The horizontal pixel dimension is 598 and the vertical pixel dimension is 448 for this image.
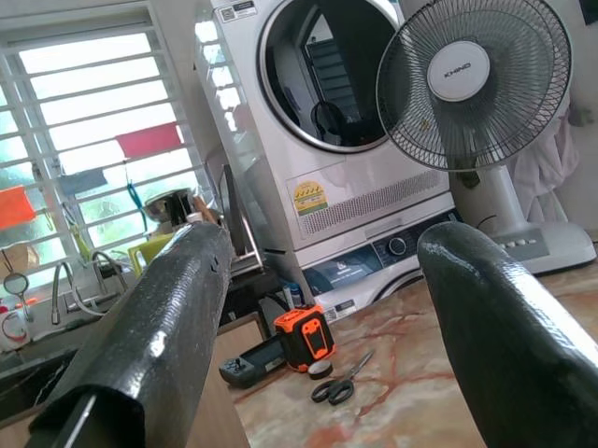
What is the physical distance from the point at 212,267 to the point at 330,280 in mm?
918

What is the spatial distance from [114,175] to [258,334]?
2.686ft

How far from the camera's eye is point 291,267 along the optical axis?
104.2 centimetres

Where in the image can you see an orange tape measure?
(306,338)

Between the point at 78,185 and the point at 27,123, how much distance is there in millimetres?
268

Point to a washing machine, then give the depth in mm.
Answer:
(308,121), 1025 mm

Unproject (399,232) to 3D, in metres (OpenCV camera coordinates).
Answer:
(0.268, 0.028, 1.056)

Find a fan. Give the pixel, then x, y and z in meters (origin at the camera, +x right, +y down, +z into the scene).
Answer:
(471, 84), at (0.301, -0.247, 0.674)

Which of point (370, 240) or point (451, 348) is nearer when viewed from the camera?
point (451, 348)

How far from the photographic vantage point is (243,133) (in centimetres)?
109.1

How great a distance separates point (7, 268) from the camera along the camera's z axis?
50.69 inches

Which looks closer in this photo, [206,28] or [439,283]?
[439,283]

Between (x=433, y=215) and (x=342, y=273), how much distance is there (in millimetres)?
324

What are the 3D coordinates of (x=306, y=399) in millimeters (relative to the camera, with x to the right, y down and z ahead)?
(5, 241, 515)

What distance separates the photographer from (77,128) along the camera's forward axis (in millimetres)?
1351

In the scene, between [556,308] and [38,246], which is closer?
[556,308]

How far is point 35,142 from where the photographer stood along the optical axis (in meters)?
1.320

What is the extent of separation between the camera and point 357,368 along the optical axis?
550 mm

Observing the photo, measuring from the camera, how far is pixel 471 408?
0.079 meters

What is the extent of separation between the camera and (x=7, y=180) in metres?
1.303
